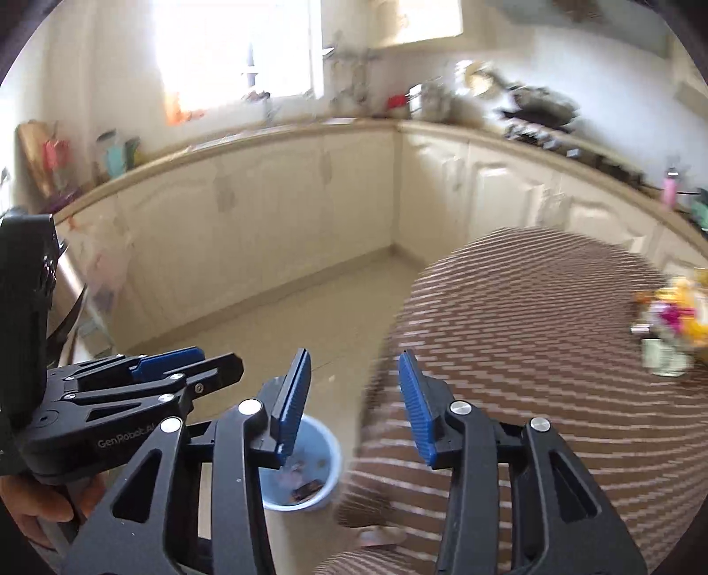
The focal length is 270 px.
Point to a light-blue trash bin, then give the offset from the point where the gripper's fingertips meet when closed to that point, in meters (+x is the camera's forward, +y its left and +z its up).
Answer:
[309, 469], offset (0.514, 0.124, -0.476)

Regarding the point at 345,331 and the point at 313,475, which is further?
the point at 345,331

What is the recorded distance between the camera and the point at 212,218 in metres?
0.93

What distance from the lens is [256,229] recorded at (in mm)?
1068

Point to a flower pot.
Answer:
(672, 327)

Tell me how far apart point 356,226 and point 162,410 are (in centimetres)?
132.7

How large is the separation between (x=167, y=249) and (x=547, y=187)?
1.40 metres

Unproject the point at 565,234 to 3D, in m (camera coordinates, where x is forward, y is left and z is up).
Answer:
(0.330, -0.337, 0.086)

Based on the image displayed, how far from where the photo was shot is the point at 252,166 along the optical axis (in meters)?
0.92

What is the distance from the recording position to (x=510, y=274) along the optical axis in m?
0.25

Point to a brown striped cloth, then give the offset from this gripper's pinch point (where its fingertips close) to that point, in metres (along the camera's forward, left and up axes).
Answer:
(552, 332), offset (0.051, -0.165, 0.000)

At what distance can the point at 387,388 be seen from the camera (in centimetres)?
16.4

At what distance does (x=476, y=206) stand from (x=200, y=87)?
1.55 metres

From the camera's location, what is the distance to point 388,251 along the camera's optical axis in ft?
5.13

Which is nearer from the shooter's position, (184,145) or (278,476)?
(278,476)

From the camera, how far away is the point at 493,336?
0.18m

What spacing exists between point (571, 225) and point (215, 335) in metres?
1.50

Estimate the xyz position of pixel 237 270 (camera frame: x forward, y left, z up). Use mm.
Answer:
(1116, 502, 79)

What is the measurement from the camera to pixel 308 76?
135.8 centimetres

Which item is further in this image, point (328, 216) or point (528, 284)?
point (328, 216)
